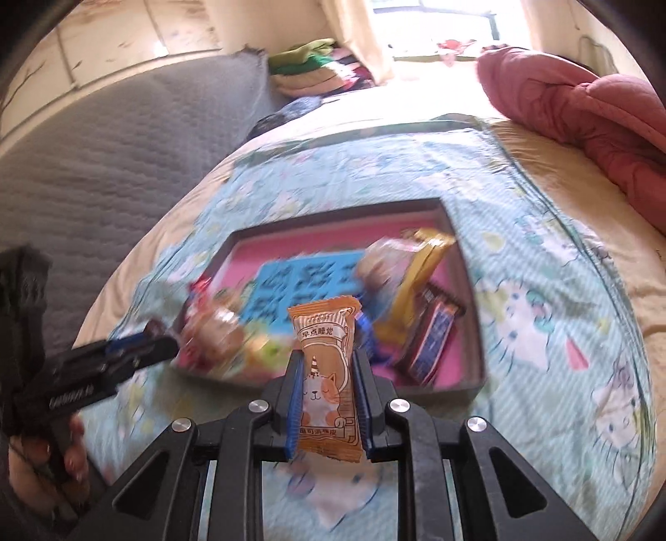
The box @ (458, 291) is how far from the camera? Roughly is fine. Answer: 0.21m
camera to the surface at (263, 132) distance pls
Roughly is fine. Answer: 1.02m
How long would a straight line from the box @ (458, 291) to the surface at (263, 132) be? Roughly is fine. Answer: 1.20m
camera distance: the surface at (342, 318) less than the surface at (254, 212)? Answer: yes
